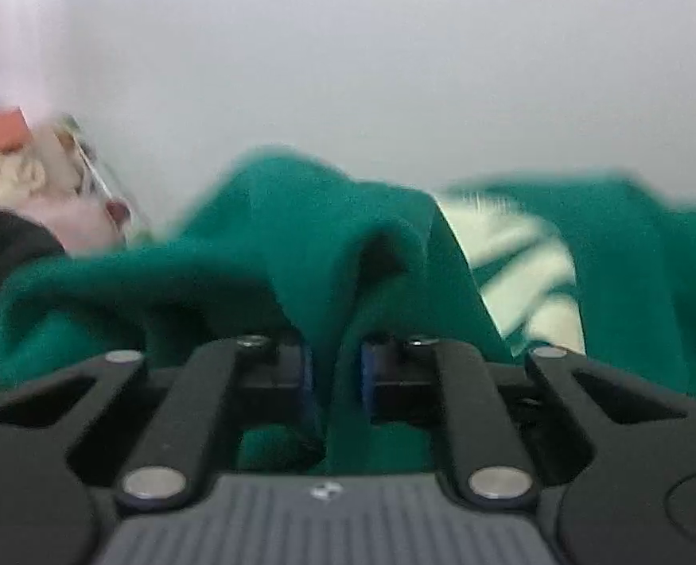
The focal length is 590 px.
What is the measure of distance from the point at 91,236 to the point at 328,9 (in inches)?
36.96

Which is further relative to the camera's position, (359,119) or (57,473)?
(359,119)

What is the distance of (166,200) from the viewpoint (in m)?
1.813

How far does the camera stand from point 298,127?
1586 mm

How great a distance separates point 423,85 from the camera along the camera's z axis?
143.9 centimetres

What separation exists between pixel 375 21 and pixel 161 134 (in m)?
0.764

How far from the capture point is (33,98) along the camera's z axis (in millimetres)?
1829

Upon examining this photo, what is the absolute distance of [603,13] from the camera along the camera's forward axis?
122.3cm

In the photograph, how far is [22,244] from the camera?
753 mm

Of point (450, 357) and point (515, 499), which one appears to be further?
point (450, 357)

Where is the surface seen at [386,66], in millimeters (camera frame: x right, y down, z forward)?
(102, -556, 1447)

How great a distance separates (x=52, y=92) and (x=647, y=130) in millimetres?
1886

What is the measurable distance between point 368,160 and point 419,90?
0.240m

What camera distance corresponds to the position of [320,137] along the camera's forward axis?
1.578 meters

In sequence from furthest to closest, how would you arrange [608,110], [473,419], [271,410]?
1. [608,110]
2. [271,410]
3. [473,419]

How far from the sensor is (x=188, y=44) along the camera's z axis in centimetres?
158.0

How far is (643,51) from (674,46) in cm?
8.5

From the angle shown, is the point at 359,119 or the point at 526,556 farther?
the point at 359,119

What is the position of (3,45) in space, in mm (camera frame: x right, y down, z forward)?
(-1292, -829, 1784)

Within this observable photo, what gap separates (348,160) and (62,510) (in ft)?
5.150

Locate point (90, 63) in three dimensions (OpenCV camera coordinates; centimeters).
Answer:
(-85.4, -69.5, 170.2)

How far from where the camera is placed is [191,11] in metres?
1.536

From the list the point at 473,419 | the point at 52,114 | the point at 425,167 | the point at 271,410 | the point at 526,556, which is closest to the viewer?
the point at 526,556
